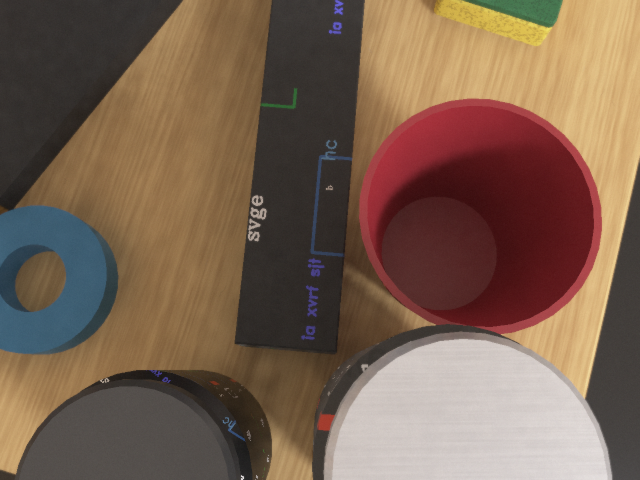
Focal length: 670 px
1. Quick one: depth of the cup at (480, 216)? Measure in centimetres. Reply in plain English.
From the lens, the cup at (480, 216) is about 33.8 cm away.
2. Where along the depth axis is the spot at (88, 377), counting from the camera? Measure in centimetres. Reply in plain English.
Seen from the camera, the spot at (88, 377) lies at a depth of 32.6 cm.
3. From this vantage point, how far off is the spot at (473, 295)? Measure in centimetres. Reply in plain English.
The picture puts the spot at (473, 295) at a depth of 33.0 cm.
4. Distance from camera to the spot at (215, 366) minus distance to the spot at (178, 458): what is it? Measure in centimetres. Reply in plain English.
The offset in depth of the spot at (215, 366) relative to the spot at (178, 458) is 12.8 cm.
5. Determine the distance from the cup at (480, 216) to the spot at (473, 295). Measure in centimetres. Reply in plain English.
The Euclidean distance from the cup at (480, 216) to the spot at (473, 295) measures 4.0 cm.
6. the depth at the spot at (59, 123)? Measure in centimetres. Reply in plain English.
Along the camera's viewing axis, the spot at (59, 123) is 33.2 cm out.
